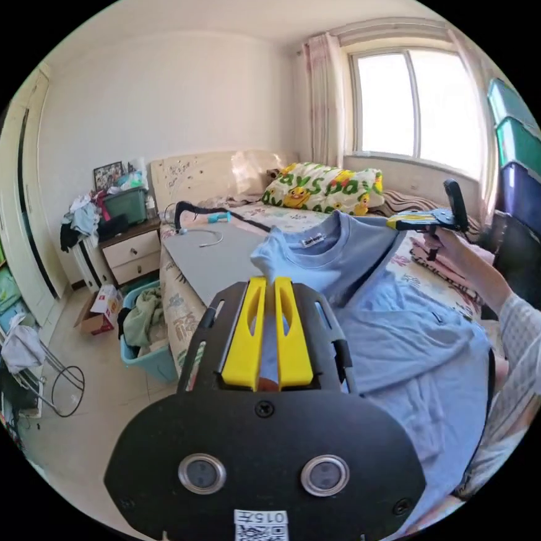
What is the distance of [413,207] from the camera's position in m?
1.299

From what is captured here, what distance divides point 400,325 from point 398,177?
6.820 ft

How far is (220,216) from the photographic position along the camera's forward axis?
4.743ft

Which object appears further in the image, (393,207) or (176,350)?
(393,207)

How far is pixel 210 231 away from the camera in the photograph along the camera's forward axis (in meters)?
1.205

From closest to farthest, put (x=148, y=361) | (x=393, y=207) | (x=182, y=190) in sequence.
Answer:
(x=148, y=361), (x=393, y=207), (x=182, y=190)

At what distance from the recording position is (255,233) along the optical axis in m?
1.113

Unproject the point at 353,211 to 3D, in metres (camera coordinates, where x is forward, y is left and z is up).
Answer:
(1.375, -0.723, 0.518)

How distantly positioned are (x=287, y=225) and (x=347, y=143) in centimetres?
188.3

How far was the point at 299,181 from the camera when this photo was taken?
168.4 centimetres

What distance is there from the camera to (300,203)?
1.637 metres

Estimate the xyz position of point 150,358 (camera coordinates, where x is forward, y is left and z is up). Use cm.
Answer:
(60.5, 53.7, -38.8)

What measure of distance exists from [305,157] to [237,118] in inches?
47.74

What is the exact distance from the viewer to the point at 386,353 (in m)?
0.332

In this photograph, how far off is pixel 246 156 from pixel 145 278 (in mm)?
2069

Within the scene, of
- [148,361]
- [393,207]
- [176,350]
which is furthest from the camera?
[393,207]

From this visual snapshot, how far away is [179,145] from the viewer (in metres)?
1.674

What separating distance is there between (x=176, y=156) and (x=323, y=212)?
1.905 metres

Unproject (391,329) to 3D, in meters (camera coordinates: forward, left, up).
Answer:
(0.384, -0.325, -0.157)

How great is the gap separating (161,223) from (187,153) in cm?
104.0

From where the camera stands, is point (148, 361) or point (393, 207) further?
point (393, 207)

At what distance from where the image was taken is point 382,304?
46.8 cm
